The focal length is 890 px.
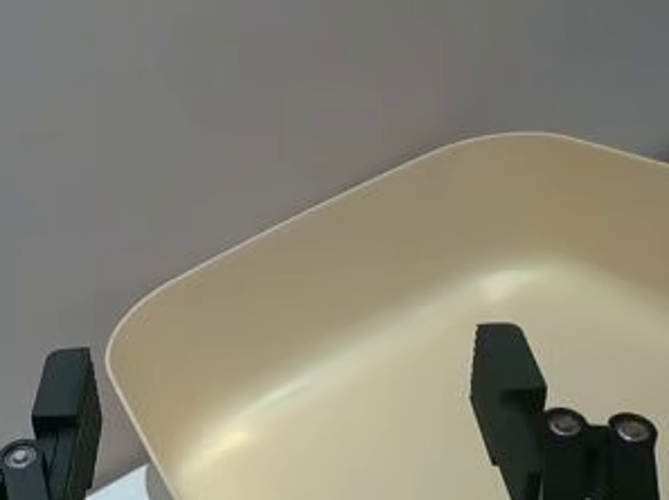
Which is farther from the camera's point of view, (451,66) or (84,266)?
(451,66)

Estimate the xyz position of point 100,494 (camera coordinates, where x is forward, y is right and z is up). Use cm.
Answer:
(41.5, -11.0, -11.4)

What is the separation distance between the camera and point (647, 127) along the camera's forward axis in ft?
1.779

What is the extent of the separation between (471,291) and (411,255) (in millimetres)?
39

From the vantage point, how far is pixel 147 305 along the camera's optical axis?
0.391 metres

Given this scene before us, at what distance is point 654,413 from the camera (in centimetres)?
37.6

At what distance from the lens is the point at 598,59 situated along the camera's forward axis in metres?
0.504

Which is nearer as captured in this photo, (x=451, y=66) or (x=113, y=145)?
(x=113, y=145)

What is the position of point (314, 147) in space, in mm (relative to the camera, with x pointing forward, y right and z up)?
(425, -10, 49)

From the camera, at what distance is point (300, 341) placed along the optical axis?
0.438 m

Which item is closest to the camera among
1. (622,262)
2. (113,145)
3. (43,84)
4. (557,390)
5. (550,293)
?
(43,84)

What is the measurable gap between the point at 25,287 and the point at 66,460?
8.97 inches

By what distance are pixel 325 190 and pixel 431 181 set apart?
0.056 meters

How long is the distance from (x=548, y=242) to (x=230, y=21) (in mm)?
199

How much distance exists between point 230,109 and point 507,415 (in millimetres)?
255

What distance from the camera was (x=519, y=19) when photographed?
46.7 centimetres

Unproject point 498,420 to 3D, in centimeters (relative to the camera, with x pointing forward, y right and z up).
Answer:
(17.2, 3.0, -3.1)

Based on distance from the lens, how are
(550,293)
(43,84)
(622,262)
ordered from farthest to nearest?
1. (550,293)
2. (622,262)
3. (43,84)

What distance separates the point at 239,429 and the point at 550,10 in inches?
10.61

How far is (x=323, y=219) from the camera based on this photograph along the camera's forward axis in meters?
0.432

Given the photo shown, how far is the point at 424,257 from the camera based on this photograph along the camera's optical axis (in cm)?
46.3

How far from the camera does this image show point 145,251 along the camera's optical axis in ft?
1.292
